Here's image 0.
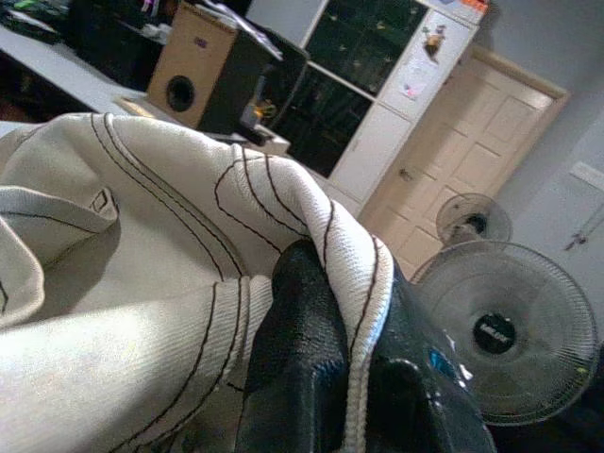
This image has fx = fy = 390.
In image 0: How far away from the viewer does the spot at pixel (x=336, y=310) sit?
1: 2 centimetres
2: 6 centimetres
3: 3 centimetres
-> 2
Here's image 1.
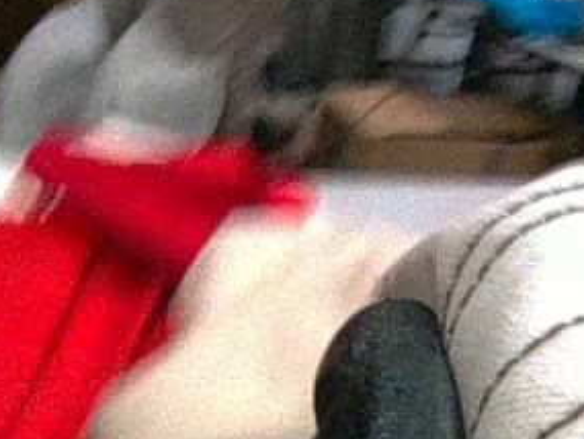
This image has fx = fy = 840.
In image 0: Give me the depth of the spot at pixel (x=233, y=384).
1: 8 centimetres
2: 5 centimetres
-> 1
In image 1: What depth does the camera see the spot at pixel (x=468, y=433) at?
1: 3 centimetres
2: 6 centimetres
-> 2
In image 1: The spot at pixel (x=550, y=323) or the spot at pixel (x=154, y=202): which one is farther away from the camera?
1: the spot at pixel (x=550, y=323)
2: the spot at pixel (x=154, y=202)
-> 2
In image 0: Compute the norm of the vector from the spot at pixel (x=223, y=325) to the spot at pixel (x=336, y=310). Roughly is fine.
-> 3 centimetres
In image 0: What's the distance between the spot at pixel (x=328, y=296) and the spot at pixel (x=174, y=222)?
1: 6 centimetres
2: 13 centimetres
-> 1
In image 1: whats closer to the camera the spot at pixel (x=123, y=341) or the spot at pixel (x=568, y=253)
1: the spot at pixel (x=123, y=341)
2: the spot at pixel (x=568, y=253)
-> 2
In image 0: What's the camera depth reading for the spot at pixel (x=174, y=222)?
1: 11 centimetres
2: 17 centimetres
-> 1
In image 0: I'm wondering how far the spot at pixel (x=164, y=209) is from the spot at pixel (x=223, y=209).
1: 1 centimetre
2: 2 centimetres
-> 2
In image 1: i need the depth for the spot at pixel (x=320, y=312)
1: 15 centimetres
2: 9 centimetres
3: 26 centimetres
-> 3
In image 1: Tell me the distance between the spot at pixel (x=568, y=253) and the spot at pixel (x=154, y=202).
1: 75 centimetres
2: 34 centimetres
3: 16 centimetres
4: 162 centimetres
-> 2
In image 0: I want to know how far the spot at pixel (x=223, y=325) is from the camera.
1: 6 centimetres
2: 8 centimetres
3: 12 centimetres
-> 2
